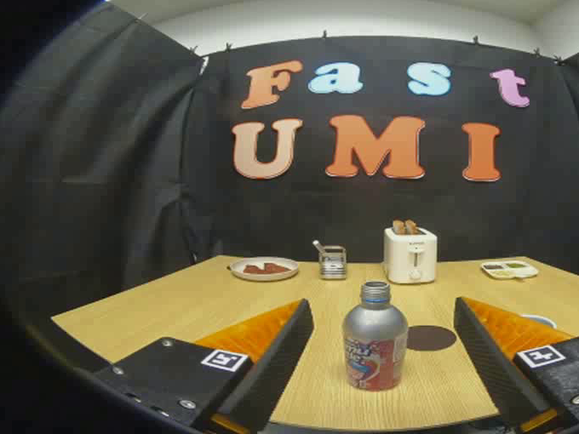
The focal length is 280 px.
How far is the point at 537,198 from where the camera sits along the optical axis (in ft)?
2.177

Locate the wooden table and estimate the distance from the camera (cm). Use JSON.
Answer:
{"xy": [197, 301], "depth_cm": 60.4}

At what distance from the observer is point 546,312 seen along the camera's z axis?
324 mm

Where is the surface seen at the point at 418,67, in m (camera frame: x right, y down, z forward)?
(0.415, -0.614, 0.775)

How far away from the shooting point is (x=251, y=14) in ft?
4.032

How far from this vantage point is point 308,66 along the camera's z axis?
89.9 cm

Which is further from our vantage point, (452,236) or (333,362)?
(452,236)

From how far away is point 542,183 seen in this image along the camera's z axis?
0.653 m

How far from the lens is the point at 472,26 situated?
2.922 feet

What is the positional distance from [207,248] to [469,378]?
97.2 centimetres

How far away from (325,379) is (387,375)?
0.089 meters

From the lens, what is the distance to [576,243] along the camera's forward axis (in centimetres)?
60.5

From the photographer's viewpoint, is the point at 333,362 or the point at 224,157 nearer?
the point at 333,362

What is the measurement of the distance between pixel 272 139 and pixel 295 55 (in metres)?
0.399

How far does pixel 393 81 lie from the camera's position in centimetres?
80.8

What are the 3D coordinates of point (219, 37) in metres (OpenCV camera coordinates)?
(-0.510, -1.152, 1.270)

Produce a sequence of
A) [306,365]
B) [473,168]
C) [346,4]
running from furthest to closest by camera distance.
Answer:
[346,4] > [473,168] > [306,365]

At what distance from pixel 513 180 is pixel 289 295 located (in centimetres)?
81.1
